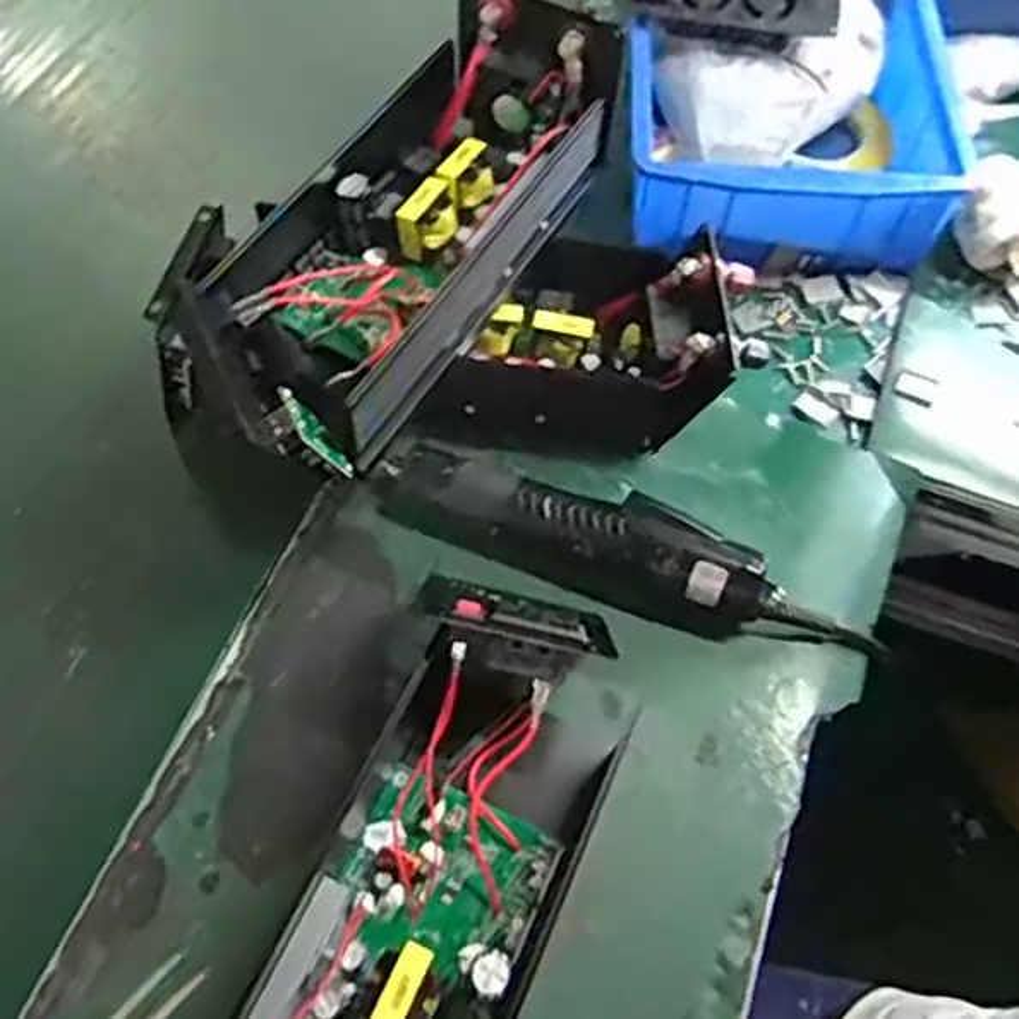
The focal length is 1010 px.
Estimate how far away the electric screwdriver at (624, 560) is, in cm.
53.5
